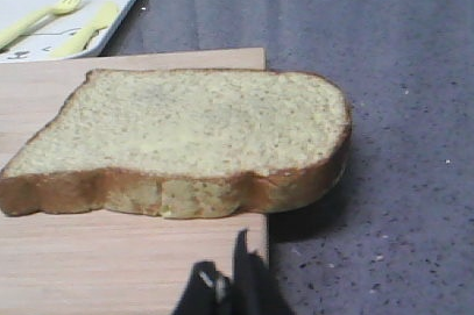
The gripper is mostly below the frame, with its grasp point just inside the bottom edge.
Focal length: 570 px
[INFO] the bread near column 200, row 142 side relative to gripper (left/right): left
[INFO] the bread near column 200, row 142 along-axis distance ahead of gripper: 0.13 m
